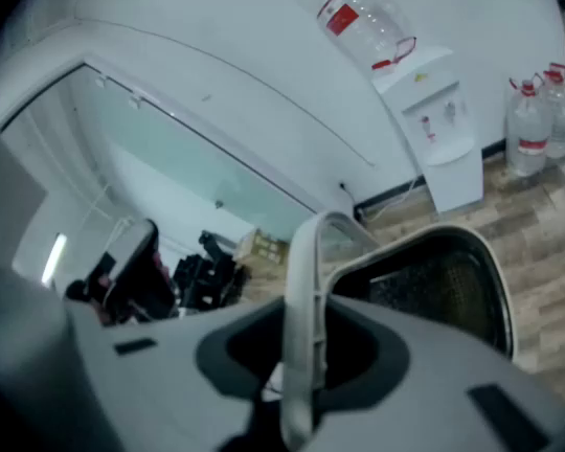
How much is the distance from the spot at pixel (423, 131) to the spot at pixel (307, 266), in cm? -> approx 68.9 cm
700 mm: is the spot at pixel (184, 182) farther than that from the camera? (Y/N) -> Y
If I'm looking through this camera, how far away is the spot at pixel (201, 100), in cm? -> Roughly 71.6 cm from the viewpoint.
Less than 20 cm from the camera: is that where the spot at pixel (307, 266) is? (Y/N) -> Y
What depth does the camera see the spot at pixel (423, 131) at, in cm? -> 39.1 cm, roughly.
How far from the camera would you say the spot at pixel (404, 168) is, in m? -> 0.788 m.
